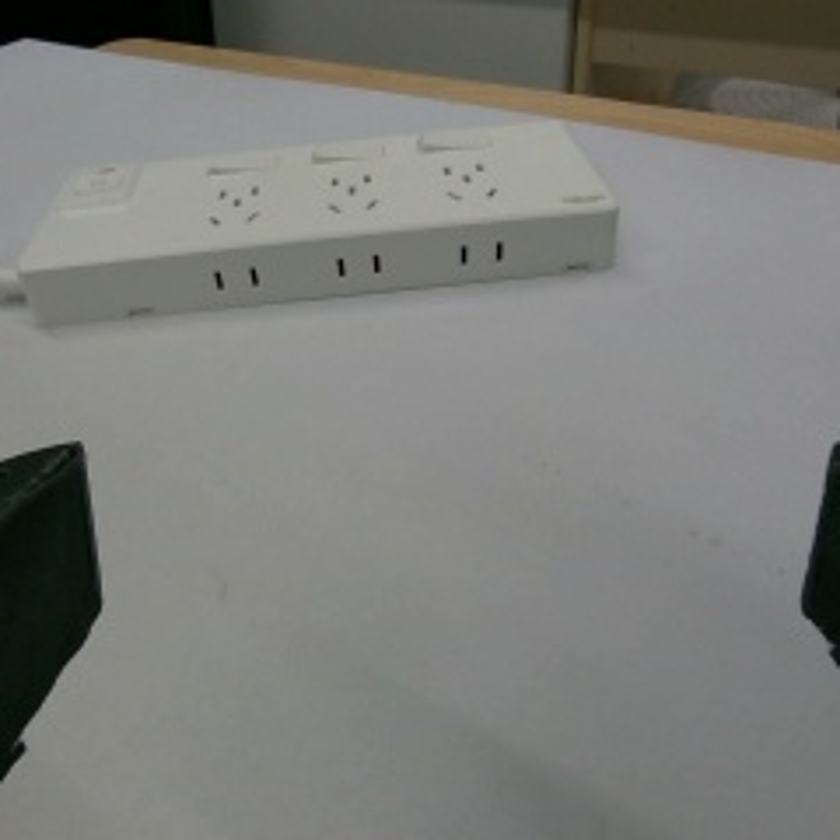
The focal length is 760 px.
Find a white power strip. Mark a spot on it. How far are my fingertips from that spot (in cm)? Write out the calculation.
Where the fingertips would meet: pixel (440, 464), depth ≈ 11.2 cm
White power strip: pixel (383, 215), depth ≈ 27.1 cm
Forward = object depth - fingertip depth = 27.1 - 11.2 = 15.9 cm
Right of the fingertips ≈ -0.8 cm
Down from the fingertips ≈ -7.9 cm
Distance = sqrt(forward^2 + right^2 + down^2) = sqrt(15.9^2 + (-0.8)^2 + (-7.9)^2) = 17.8 cm
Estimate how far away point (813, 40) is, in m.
1.175
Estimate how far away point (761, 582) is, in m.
0.171
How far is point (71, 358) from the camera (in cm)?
26.2
